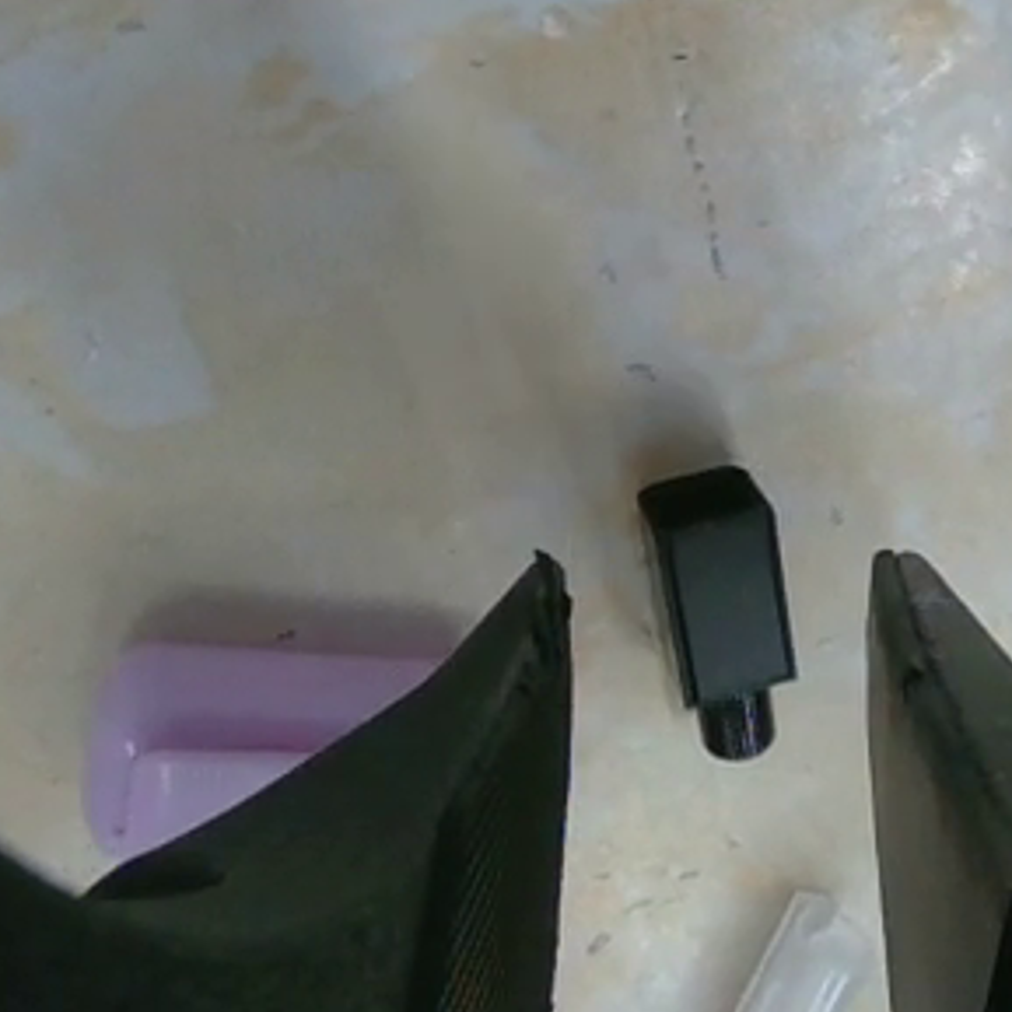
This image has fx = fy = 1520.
how wide the boxy matte black cap is? Measure in m.
Answer: 0.013
How far back from the lens is the boxy matte black cap? Measure in m.
Answer: 0.163
